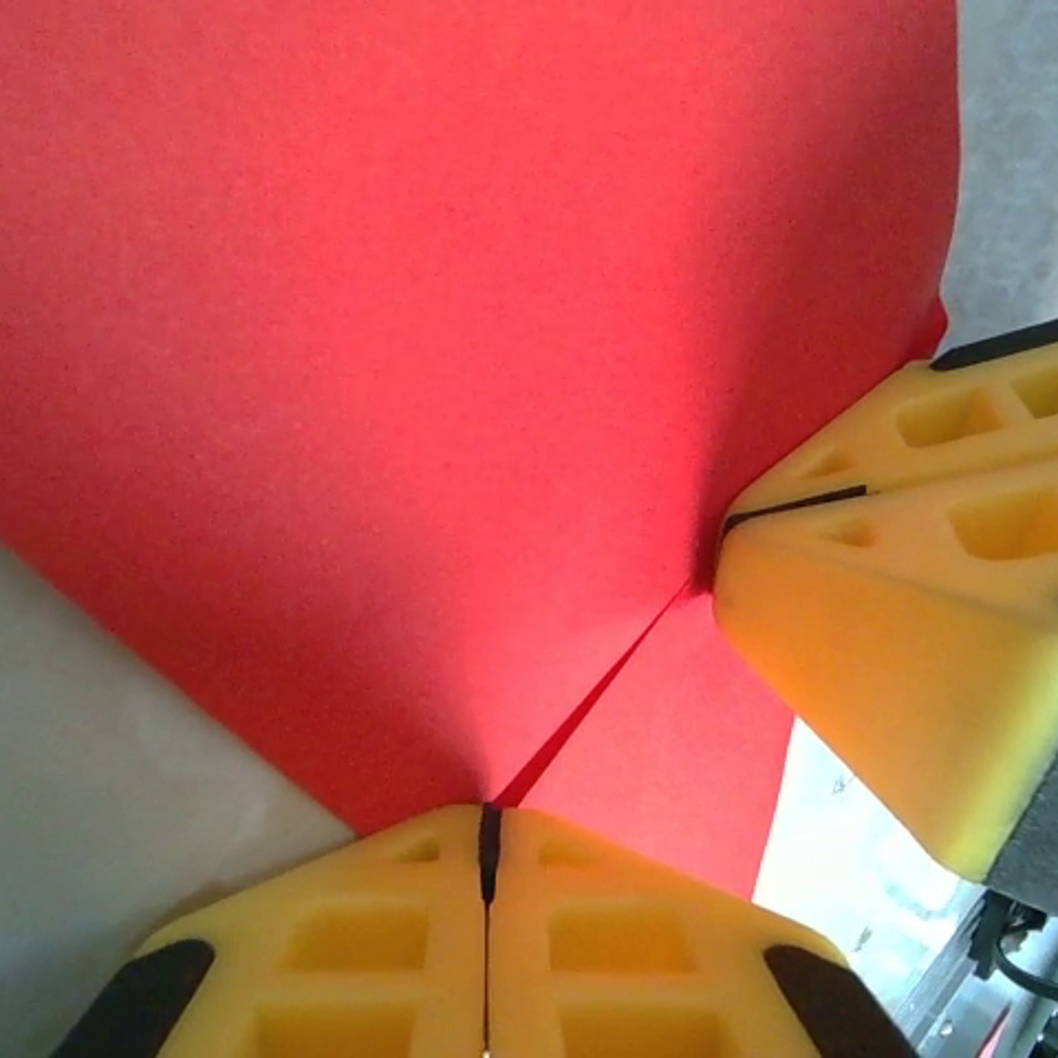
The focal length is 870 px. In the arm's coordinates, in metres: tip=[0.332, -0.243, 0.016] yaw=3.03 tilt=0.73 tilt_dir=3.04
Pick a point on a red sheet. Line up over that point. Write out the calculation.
Red sheet: at (366, 342)
Going straight down, the gripper lands at: (473, 839)
Gap right in the picture: about -0.011 m
Gap up in the picture: about 0.057 m
Picture right, in the arm's axes = (cos(yaw), sin(yaw)) = (cos(3.03), sin(3.03)) = (-0.994, 0.111)
Picture up, in the arm's axes = (-sin(yaw), cos(yaw)) = (-0.111, -0.994)
Move = gap right * picture right + gap up * picture up = -0.011 * (-0.994, 0.111) + 0.057 * (-0.111, -0.994) = (0.005, -0.058) m
Goal = tip + move = (0.332, -0.243) + (0.005, -0.058) = (0.337, -0.301) m
Distance to move = sqrt(0.005^2 + (-0.058)^2) = 0.058 m
Already lined up (within 0.02 m)? 0.058 >= 0.02, so no
